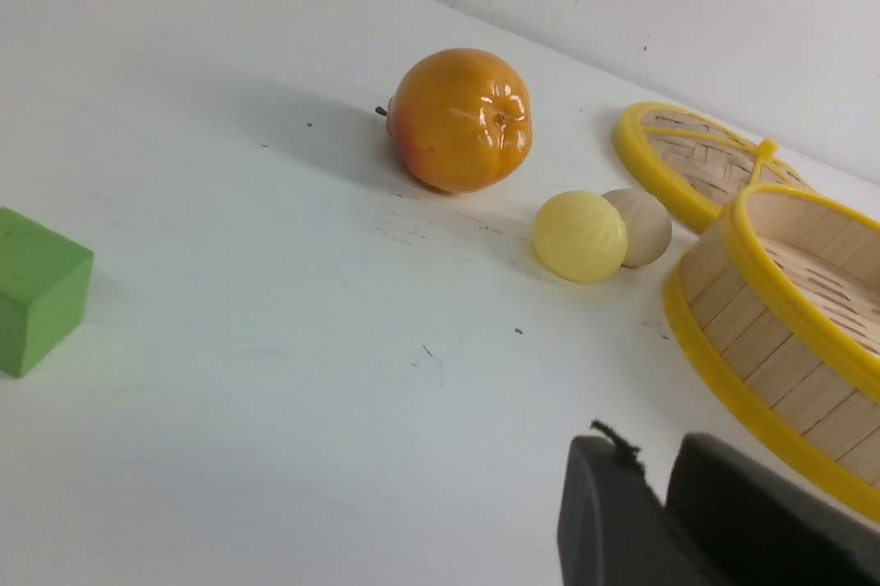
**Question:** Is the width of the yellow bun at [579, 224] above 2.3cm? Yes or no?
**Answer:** Yes.

